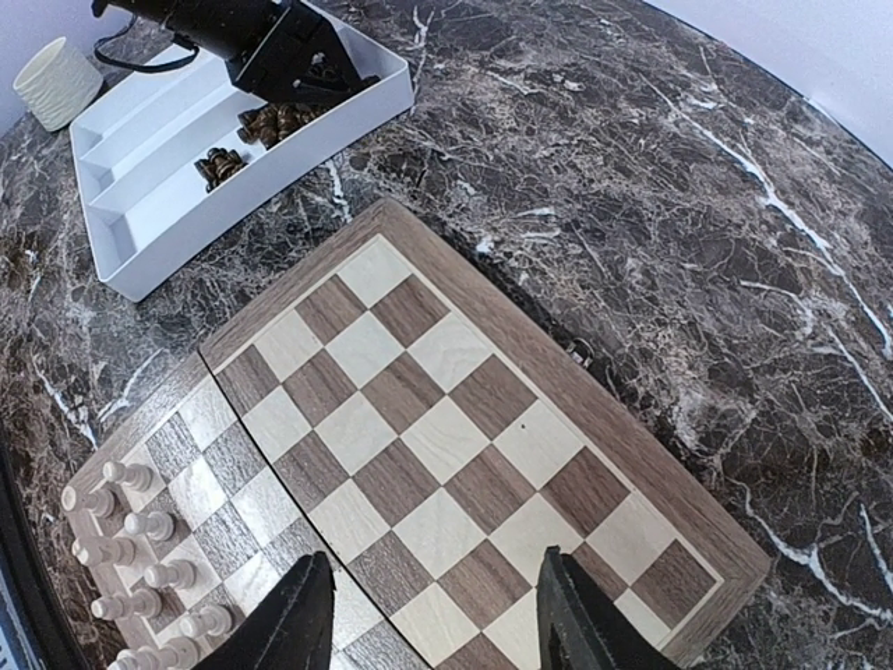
(1) To aim the TCP right at the cream-white rook at pixel (144,603), is that up or down in the image?
Options: up | down
Solution: down
(2) Where's the cream-white rook at pixel (144,603) relative to the claw, left or right?
Options: left | right
Solution: left
(3) With a tolerance of 2.6cm, is the gripper pointed at the board at pixel (444,445)?
Options: Yes | No
Solution: No
(4) How far must you still advance to be level with the cream-white rook at pixel (144,603)?
Options: 4.8cm | 2.2cm | 1.0cm
Solution: 4.8cm
(5) fingertips to the board at pixel (444,445), forward component along the gripper's pointing direction only?
Options: 3.5cm | 10.9cm | 2.0cm | 6.2cm
Solution: 10.9cm
